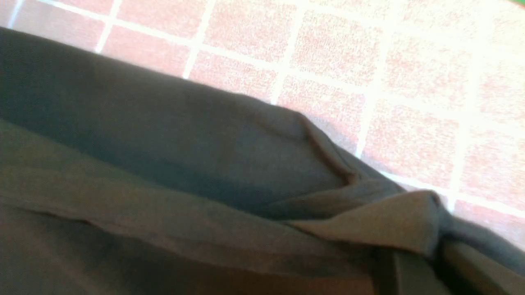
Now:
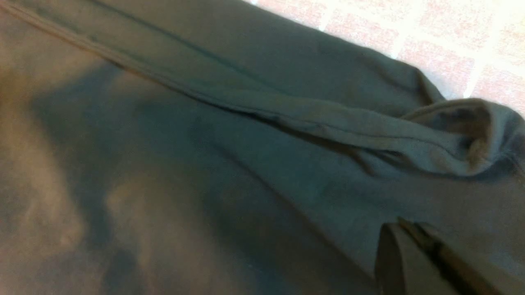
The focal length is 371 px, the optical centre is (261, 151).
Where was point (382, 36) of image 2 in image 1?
[257, 78]
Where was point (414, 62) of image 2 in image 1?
[297, 106]
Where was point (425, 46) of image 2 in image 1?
[307, 85]
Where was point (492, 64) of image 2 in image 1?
[385, 99]
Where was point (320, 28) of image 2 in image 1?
[184, 76]
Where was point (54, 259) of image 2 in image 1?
out of view
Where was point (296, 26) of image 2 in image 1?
[153, 76]
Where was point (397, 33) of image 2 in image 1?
[274, 74]
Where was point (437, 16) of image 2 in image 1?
[316, 50]
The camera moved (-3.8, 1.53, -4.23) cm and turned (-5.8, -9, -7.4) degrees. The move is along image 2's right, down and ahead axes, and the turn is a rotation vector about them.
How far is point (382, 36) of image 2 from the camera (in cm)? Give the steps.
In image 1: (257, 78)
Lens distortion: small
Without the rotation = (257, 78) rotated by (5.8, 9, 7.4) degrees = (329, 41)
Disparity in x = 329 - 382 = -53 px
Pixels from centre = 329 - 261 = 68 px
Depth = (focal length * move right - pixels from centre * move ahead) / disparity = (371 * (-3.8) - 68 * (-4.23)) / (-53) = (-1409.8 - (-287.64)) / (-53) = -1122.16 / (-53) = 21.2 cm
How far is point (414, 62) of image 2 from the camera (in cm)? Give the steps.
In image 1: (297, 106)
Lens distortion: small
Without the rotation = (297, 106) rotated by (5.8, 9, 7.4) degrees = (367, 75)
Disparity in x = 367 - 414 = -47 px
Pixels from centre = 367 - 261 = 106 px
Depth = (focal length * move right - pixels from centre * move ahead) / disparity = (371 * (-3.8) - 106 * (-4.23)) / (-47) = (-1409.8 - (-448.38)) / (-47) = -961.42 / (-47) = 20.5 cm
